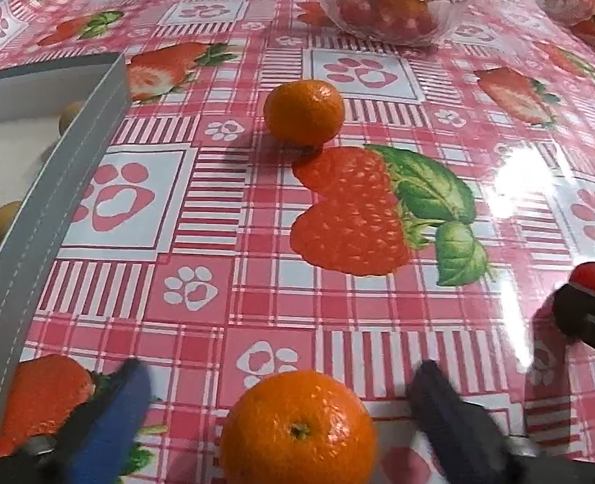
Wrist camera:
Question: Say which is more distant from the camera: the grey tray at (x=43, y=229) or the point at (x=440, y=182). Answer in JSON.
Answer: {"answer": "point at (x=440, y=182)"}

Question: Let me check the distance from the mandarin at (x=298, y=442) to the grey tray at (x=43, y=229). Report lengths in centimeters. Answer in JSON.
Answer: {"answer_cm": 12.1}

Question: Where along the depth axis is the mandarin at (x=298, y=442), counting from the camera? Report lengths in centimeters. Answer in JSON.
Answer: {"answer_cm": 8.0}

